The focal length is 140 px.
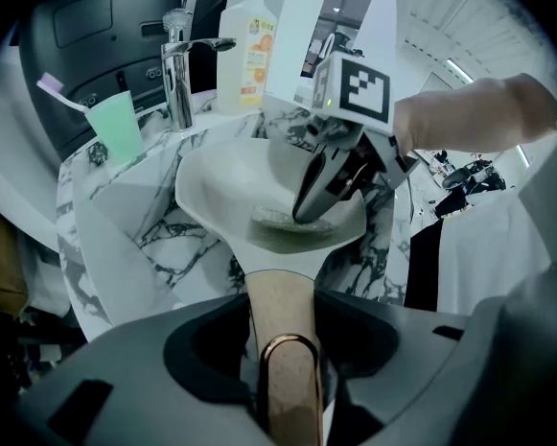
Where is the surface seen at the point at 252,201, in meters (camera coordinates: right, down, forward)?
(-0.055, -0.045, 0.305)

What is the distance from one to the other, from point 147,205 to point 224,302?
0.261 m

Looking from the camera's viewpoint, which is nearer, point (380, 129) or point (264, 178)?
point (380, 129)

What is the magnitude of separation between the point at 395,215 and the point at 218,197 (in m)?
0.286

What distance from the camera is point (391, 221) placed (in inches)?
5.40

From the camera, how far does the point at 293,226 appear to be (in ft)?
0.650

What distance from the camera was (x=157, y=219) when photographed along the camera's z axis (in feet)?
0.806

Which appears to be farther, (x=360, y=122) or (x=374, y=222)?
(x=374, y=222)

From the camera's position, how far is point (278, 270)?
10.7cm

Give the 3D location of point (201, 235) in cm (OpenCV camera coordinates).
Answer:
(-14.6, 2.4, 25.7)

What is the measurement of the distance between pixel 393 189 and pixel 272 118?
0.317 metres

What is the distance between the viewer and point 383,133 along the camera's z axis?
106 mm

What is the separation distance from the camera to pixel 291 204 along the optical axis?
0.324m

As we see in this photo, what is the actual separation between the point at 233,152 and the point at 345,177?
251mm

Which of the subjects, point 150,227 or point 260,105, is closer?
point 150,227

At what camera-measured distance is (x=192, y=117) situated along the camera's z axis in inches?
8.34

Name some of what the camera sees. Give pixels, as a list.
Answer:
- green cup [115, 125]

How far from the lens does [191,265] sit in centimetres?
22.4
